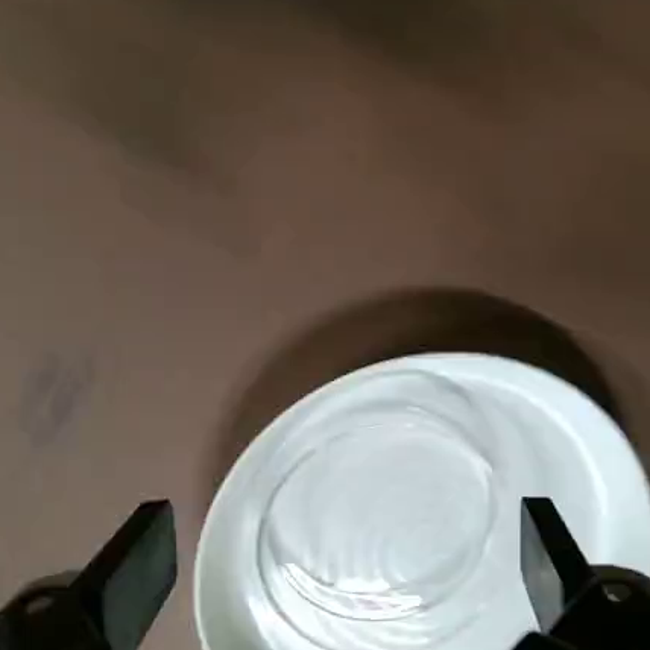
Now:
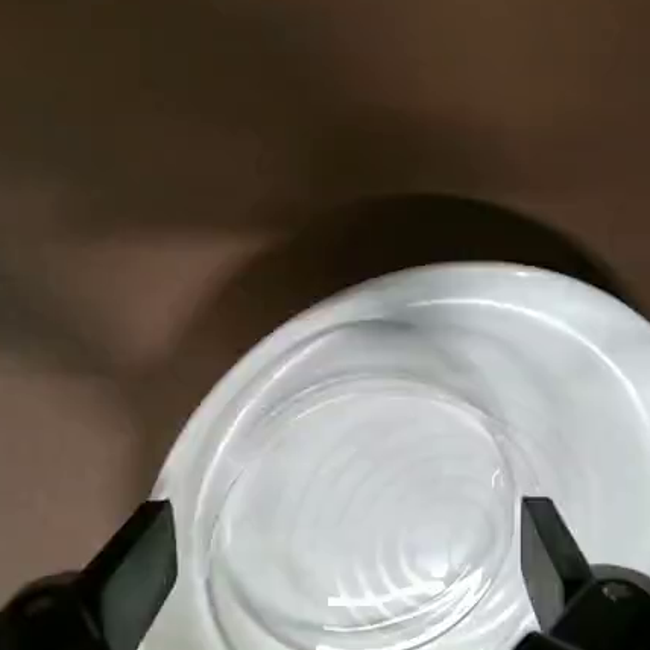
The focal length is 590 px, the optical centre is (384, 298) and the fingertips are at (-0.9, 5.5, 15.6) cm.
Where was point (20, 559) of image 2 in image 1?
[128, 476]
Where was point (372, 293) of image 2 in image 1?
[428, 360]
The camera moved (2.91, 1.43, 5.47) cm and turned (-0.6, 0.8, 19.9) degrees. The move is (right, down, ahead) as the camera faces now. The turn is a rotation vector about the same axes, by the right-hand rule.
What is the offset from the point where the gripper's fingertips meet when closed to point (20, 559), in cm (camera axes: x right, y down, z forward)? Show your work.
Same point in image 1: (128, 476)
Lens distortion: small
Corrected for the turn = (128, 476) rotated by (0.6, -0.8, -19.9) degrees = (194, 548)
Disparity in x = 194 − 20 = 174 px
Pixels from centre = 194 − 384 = -190 px
Depth = (focal length × move right − pixels from centre × move ahead) ÷ disparity = (590 × 2.91 − (-190) × 5.47) ÷ 174 = (1716.9 − (-1039.3)) ÷ 174 = 2756.2 ÷ 174 = 15.8 cm
Right of the camera = (x − centre x) × depth ÷ focal length = (20 − 384) × 15.8 ÷ 590 = -9.7 cm
Down from the camera = (y − centre y) × depth ÷ focal length = (559 − 298) × 15.8 ÷ 590 = 7.0 cm
From the fingertips = (right, down, depth) − fingertips = (-9.7, 7.0, 15.8) − (-0.9, 5.5, 15.6) = (-8.8, 1.5, 0.2) cm
Between the fingers? no
